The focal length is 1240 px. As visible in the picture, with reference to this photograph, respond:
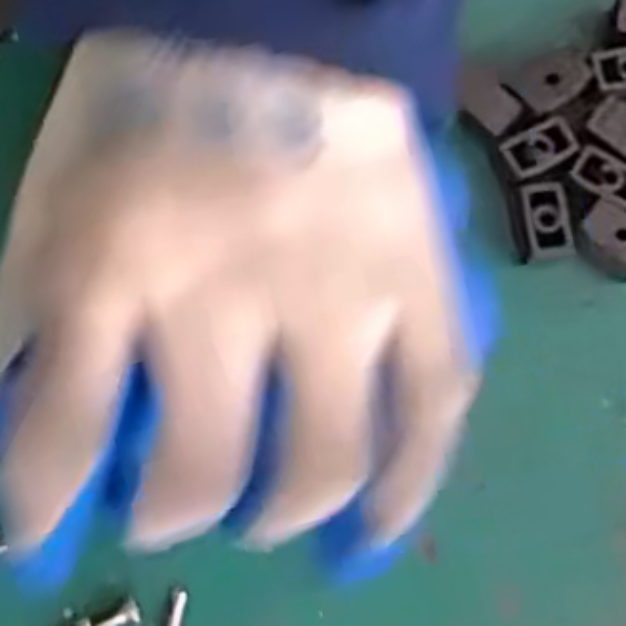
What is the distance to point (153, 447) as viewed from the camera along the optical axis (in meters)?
0.23

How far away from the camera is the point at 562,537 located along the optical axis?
301mm

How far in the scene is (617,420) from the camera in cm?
30.9

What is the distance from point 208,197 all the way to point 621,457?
141 millimetres

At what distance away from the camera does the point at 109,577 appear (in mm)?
293

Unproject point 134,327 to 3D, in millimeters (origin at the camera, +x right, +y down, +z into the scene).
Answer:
(-32, 2, 221)

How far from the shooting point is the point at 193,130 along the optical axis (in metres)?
0.22

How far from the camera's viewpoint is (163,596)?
11.51 inches

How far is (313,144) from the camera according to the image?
0.752 ft

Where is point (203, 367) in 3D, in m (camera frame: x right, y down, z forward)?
(-0.020, 0.010, 0.221)

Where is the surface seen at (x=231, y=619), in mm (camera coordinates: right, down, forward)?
(-19, 71, 292)

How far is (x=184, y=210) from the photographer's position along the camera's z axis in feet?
0.70

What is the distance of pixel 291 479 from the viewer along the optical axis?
0.750 ft
